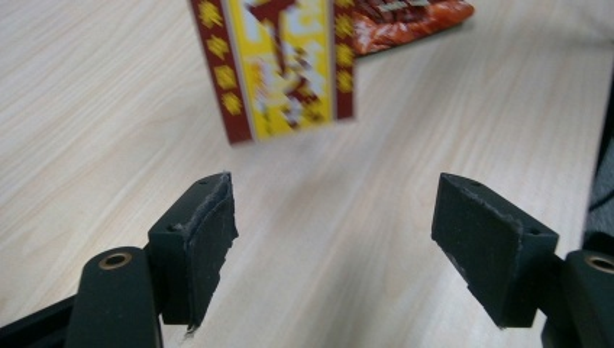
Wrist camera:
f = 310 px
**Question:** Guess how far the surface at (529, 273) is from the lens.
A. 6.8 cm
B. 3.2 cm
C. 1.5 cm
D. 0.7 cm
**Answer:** A. 6.8 cm

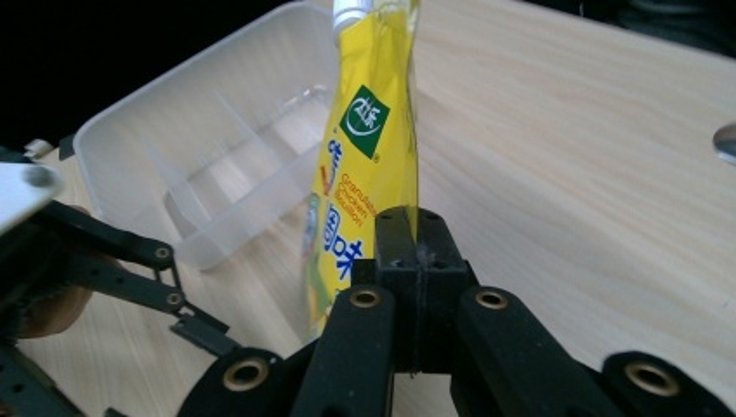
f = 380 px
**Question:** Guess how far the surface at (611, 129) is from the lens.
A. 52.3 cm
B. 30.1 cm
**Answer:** B. 30.1 cm

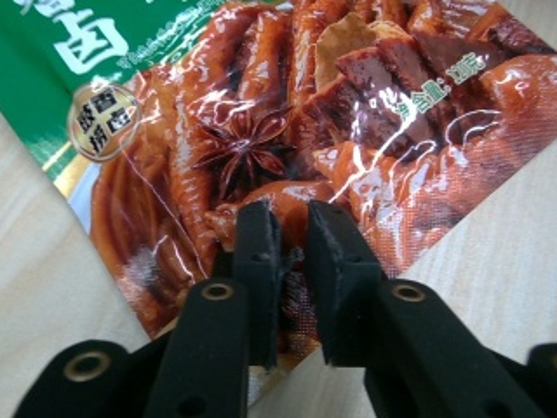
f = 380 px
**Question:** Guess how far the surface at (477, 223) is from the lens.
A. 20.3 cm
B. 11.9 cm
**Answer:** B. 11.9 cm

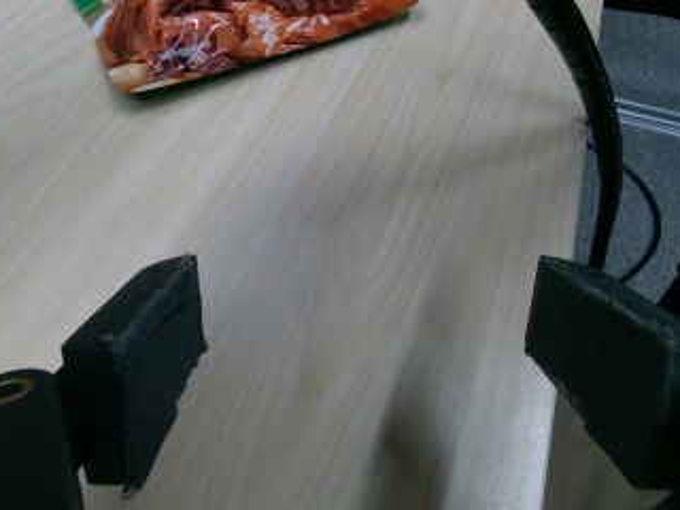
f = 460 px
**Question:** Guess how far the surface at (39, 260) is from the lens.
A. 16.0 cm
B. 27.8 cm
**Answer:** A. 16.0 cm

